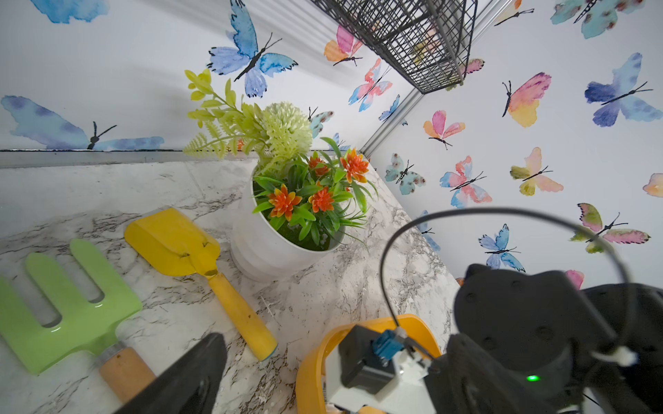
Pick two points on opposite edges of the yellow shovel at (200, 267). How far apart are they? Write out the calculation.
Real span ≈ 17.2 cm
Edges: (143, 217), (263, 322)
Span in pixels = √((263 - 143)² + (322 - 217)²) = 159 px
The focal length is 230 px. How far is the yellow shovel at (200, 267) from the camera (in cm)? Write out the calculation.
Distance from the camera = focal length · real span / span in pixels = 230 · 17.2 / 159 = 24.9 cm
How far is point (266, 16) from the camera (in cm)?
30.1
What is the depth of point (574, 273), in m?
0.625
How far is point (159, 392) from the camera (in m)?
0.065
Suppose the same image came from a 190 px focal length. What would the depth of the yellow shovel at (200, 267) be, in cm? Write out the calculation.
Distance from the camera = focal length · real span / span in pixels = 190 · 17.2 / 159 = 20.6 cm
